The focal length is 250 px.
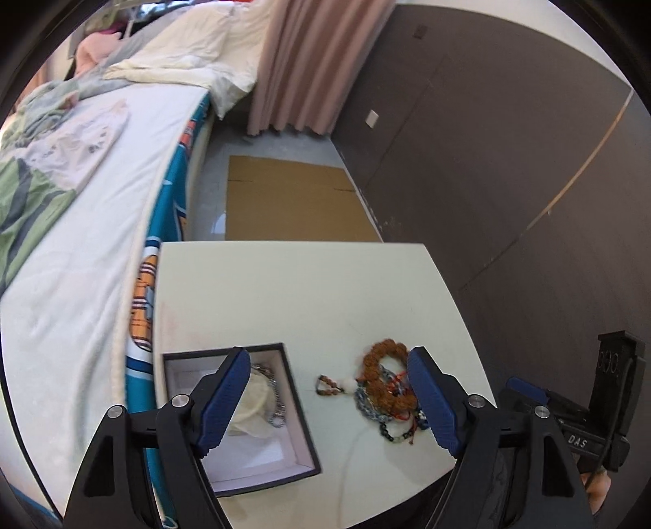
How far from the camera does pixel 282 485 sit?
0.176m

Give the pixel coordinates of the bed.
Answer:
[81, 244]

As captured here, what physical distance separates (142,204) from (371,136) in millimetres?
1239

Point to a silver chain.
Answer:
(280, 407)

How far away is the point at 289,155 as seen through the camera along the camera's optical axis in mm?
1324

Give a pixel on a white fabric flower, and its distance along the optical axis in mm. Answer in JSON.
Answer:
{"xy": [252, 406], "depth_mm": 184}

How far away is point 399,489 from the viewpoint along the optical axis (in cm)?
20.1

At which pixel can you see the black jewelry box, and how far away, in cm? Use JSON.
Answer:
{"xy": [301, 431], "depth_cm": 17.3}

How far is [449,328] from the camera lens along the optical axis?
1.183ft

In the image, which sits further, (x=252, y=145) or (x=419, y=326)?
(x=252, y=145)

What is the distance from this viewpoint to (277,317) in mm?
278

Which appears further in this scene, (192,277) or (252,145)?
(252,145)

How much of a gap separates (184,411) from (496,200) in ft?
2.754

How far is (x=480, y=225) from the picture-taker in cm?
67.6

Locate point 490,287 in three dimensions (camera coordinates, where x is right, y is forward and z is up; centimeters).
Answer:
(50.1, 65.5, -1.5)

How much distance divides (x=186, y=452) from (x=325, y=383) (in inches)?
8.53

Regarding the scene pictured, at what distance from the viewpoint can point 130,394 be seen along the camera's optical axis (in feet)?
0.558

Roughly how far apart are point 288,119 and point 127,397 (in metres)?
1.661

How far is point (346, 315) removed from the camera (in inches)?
12.24

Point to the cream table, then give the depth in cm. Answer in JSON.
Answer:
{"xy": [305, 293], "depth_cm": 30.9}

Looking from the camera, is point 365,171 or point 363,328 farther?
point 365,171

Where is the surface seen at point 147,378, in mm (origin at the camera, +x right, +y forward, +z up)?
(-182, 191, -96)

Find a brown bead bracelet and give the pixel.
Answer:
[382,358]
